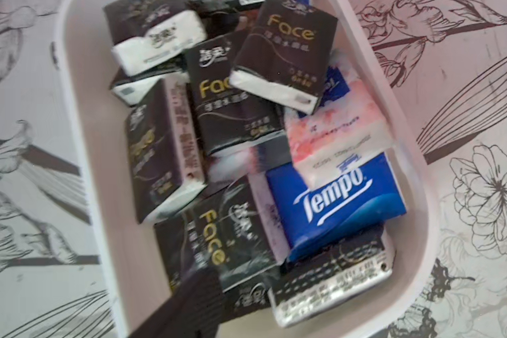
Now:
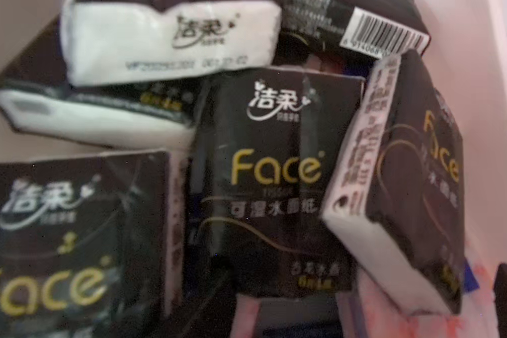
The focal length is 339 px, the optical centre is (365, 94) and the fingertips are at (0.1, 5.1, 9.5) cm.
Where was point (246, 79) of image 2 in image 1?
[196, 50]
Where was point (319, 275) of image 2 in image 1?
[259, 125]
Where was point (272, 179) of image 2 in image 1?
[220, 89]
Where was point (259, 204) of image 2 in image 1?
[217, 102]
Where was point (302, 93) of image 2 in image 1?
[225, 46]
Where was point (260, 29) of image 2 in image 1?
[189, 24]
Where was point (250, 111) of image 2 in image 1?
[201, 63]
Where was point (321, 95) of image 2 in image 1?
[232, 42]
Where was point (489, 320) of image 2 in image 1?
[354, 103]
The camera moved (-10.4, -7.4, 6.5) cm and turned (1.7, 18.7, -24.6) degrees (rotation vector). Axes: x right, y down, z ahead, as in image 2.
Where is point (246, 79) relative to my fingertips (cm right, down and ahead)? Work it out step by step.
Match in image 1: (196, 50)
Lens distortion: small
Without the rotation = (196, 50) rotated by (-1.7, -18.7, 24.6) degrees = (75, -59)
Shift in x = 75 − 246 = -171 px
Pixels from centre = 75 − 365 = -290 px
Depth = (focal length × move right − pixels from centre × move ahead) / shift = (339 × (-10.4) − (-290) × 6.5) / (-171) = (-3525.6 − (-1885)) / (-171) = -1640.6 / (-171) = 9.6 cm
Right of the camera = (x − centre x) × depth / focal length = (246 − 365) × 9.6 / 339 = -3.4 cm
Down from the camera = (y − centre y) × depth / focal length = (79 − 94) × 9.6 / 339 = -0.4 cm
From the fingertips = (right, down, depth) − fingertips = (-3.4, -0.4, 9.6) − (0.1, 5.1, 9.5) = (-3.5, -5.5, 0.1) cm
Between the fingers? no
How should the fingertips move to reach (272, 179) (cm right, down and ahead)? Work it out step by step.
Match in image 1: (220, 89)
Lens distortion: small
Without the rotation = (220, 89) rotated by (-1.7, -18.7, 24.6) degrees = (84, -1)
Shift in x = 84 − 272 = -188 px
Pixels from centre = 84 − 365 = -281 px
Depth = (focal length × move right − pixels from centre × move ahead) / shift = (339 × (-10.4) − (-281) × 6.5) / (-188) = (-3525.6 − (-1826.5)) / (-188) = -1699.1 / (-188) = 9.0 cm
Right of the camera ≈ -2.5 cm
Down from the camera ≈ 2.1 cm
From the fingertips = (right, down, depth) − fingertips = (-2.5, 2.1, 9.0) − (0.1, 5.1, 9.5) = (-2.6, -3.0, -0.5) cm
Between the fingers? no
